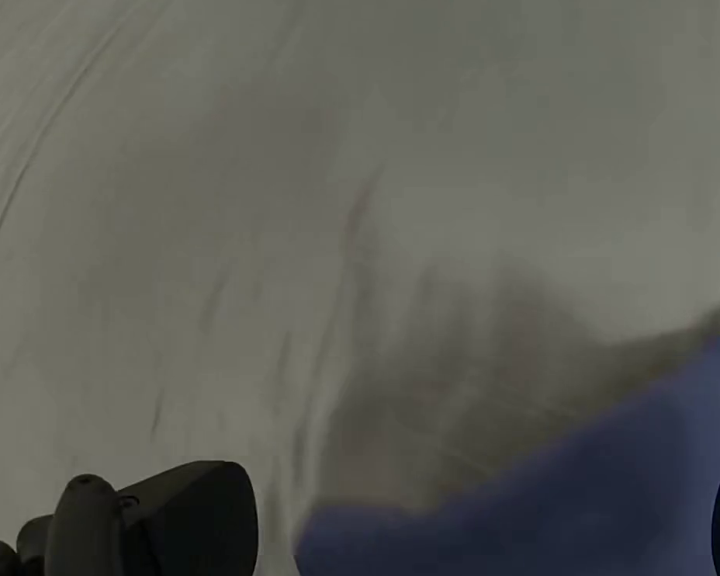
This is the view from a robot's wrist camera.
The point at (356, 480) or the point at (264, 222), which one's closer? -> the point at (356, 480)
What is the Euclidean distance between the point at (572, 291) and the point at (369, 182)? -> about 7.0 centimetres
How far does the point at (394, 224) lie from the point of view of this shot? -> about 13.0 centimetres
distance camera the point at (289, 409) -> about 11.9 centimetres
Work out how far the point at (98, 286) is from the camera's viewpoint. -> about 13.5 centimetres
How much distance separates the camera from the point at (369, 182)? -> about 13.4 centimetres
